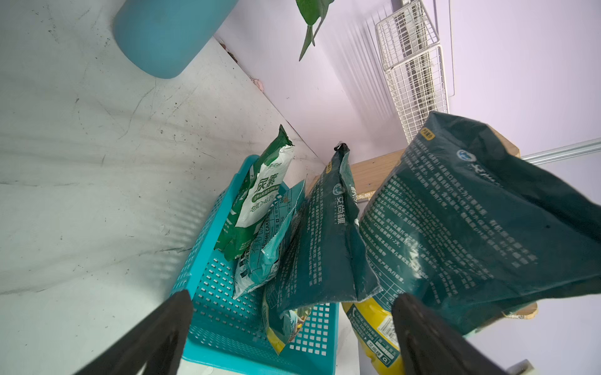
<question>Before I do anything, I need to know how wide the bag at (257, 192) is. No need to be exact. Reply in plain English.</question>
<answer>2in or so.</answer>
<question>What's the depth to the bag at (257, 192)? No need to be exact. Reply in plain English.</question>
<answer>11in, roughly.</answer>
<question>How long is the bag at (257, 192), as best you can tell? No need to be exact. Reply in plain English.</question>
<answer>Somewhere around 8in.</answer>
